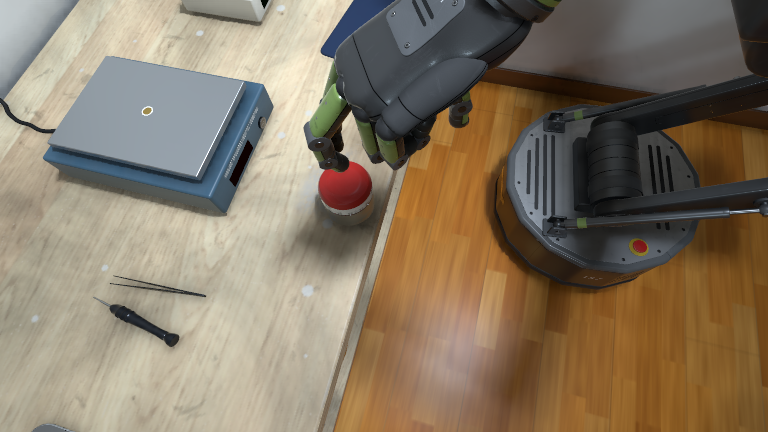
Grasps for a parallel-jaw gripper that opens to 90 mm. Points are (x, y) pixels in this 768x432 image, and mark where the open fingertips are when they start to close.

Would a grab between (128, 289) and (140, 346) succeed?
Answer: Yes

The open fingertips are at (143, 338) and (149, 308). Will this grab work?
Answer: Yes

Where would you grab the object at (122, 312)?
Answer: [[130, 335], [149, 307]]

